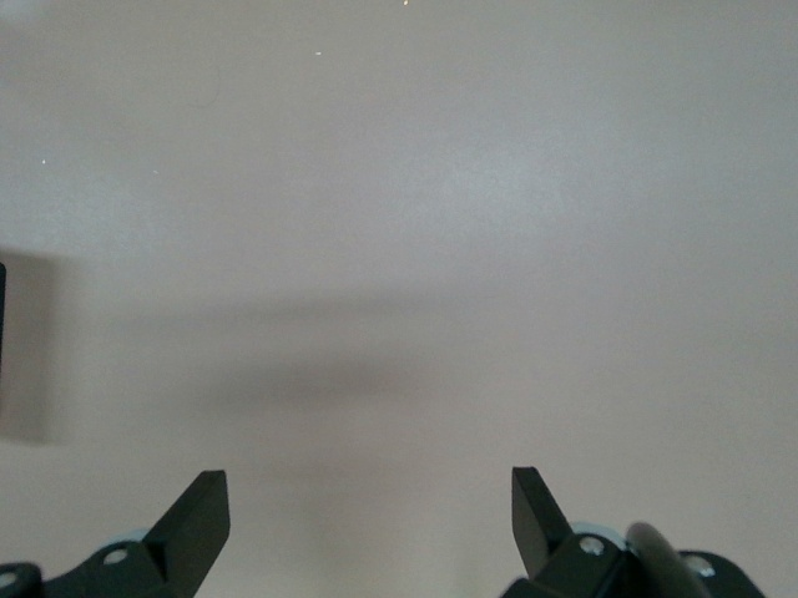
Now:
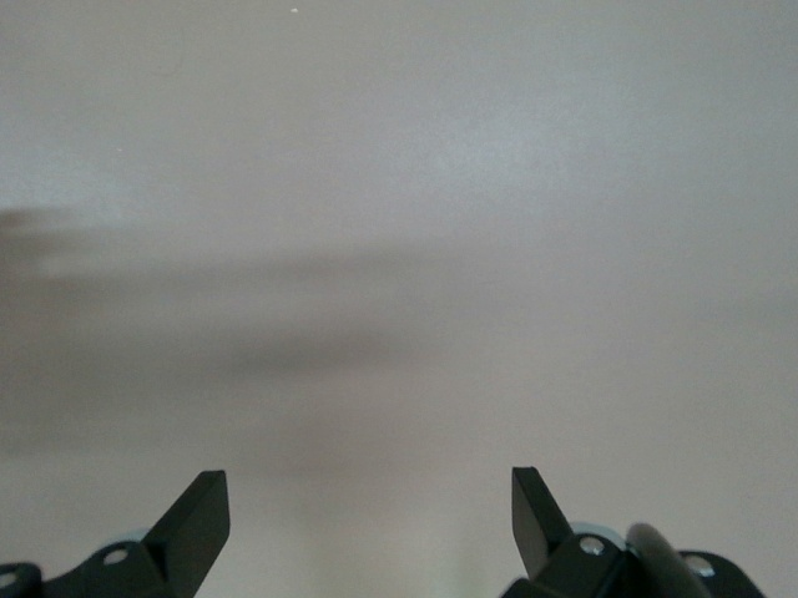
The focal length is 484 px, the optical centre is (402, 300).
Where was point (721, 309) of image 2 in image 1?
[703, 323]
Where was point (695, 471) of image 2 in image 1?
[685, 478]
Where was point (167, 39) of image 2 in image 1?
[205, 77]
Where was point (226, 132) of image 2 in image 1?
[253, 159]
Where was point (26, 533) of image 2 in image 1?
[45, 535]
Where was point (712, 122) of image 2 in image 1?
[689, 155]
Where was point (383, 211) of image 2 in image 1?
[393, 230]
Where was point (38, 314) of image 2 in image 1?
[71, 322]
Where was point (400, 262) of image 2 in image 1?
[409, 277]
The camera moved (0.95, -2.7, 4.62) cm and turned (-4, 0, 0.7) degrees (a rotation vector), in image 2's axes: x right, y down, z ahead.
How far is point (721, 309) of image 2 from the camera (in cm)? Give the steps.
In image 1: (703, 323)
Lens distortion: small
Without the rotation = (703, 323) rotated by (4, 0, -0.7) degrees = (703, 286)
Disparity in y = 286 - 309 = -23 px
Pixels from centre = 286 - 300 = -14 px
Depth = (focal length * move down - pixels from centre * move ahead) / disparity = (484 * (-2.7) - (-14) * 4.62) / (-23) = (-1306.8 - (-64.68)) / (-23) = -1242.12 / (-23) = 54.0 cm
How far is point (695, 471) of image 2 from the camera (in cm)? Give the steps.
In image 1: (685, 478)
Lens distortion: small
Without the rotation = (685, 478) rotated by (4, 0, -0.7) degrees = (681, 437)
Disparity in y = 437 - 471 = -34 px
Pixels from centre = 437 - 300 = 137 px
Depth = (focal length * move down - pixels from centre * move ahead) / disparity = (484 * (-2.7) - 137 * 4.62) / (-34) = (-1306.8 - 632.94) / (-34) = -1939.74 / (-34) = 57.1 cm
